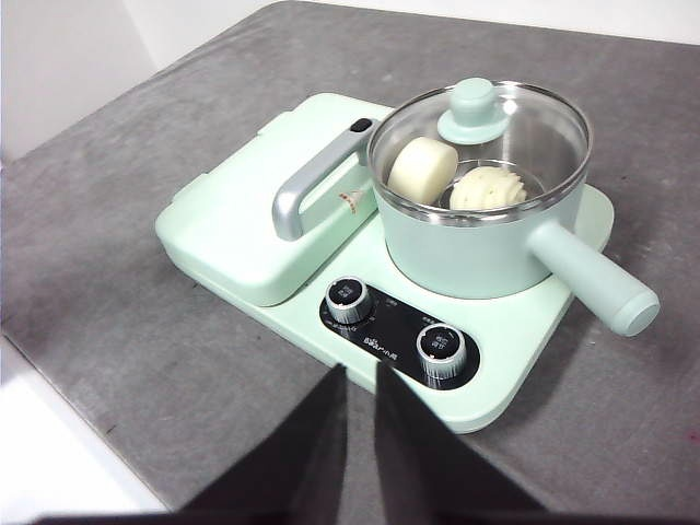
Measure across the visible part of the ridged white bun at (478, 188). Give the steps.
Real span: about 5.2 cm
Opposite edges: (453, 188), (524, 188)
Apparent span = 524 - 453 = 71 px
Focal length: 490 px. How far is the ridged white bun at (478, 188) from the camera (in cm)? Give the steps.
Distance from the camera = focal length * real span / apparent span = 490 * 5.2 / 71 = 35.9 cm
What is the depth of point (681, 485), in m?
0.318
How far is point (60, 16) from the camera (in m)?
1.279
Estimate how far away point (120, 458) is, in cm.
40.5
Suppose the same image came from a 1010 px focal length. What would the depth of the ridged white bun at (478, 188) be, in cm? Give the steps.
Distance from the camera = focal length * real span / apparent span = 1010 * 5.2 / 71 = 74.0 cm
